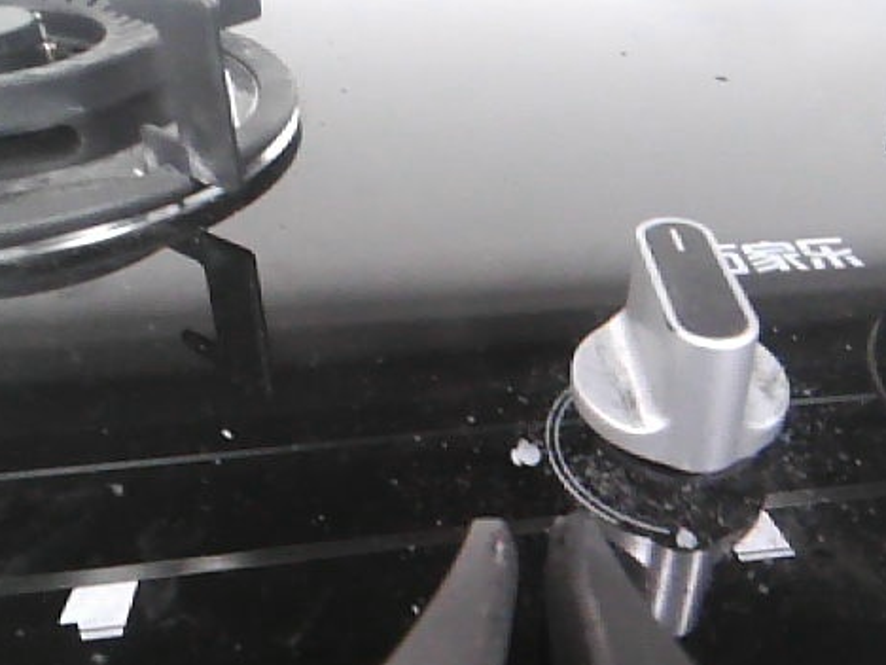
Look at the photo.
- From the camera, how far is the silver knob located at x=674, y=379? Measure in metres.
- Approximately 0.162 metres
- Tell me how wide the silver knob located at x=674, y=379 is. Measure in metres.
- Approximately 0.037 metres
